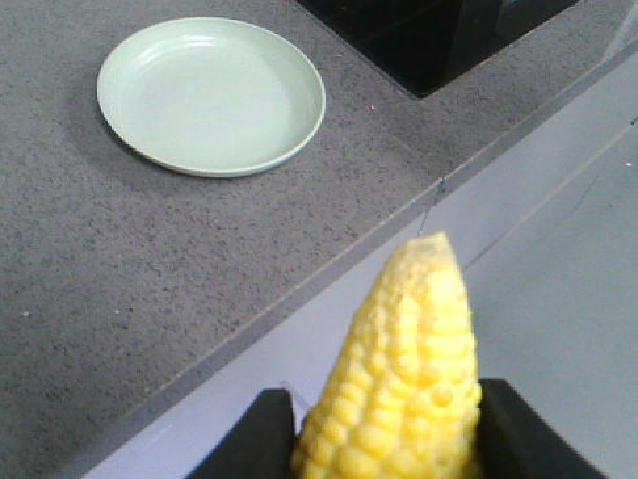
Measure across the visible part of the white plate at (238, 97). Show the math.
Physical size ≈ 19.8 cm
Opposite edges: (97, 97), (324, 97)
Apparent size = 324 − 97 = 227 px
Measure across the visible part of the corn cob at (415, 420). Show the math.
Physical size ≈ 2.8 cm
Opposite edges: (306, 420), (477, 420)
Apparent size = 477 − 306 = 171 px
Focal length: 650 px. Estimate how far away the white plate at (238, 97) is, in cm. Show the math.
Distance from the camera = focal length × physical size ÷ apparent size = 650 × 19.8 ÷ 227 = 56.7 cm
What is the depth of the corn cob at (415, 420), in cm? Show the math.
Distance from the camera = focal length × physical size ÷ apparent size = 650 × 2.8 ÷ 171 = 10.6 cm
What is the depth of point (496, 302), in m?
1.623
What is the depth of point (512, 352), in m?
1.550
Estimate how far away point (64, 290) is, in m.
0.482
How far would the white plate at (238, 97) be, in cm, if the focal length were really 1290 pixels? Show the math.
Distance from the camera = focal length × physical size ÷ apparent size = 1290 × 19.8 ÷ 227 = 112.5 cm
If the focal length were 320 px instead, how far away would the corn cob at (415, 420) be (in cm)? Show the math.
Distance from the camera = focal length × physical size ÷ apparent size = 320 × 2.8 ÷ 171 = 5.2 cm
